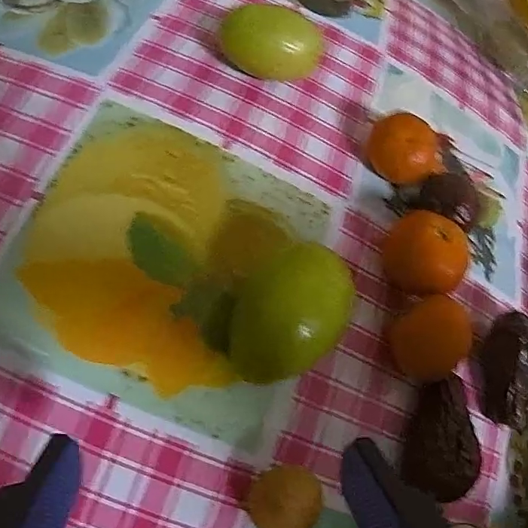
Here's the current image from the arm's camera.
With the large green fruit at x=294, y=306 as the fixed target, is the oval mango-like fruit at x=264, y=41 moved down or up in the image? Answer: Down
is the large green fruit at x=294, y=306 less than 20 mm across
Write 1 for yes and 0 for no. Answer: 0
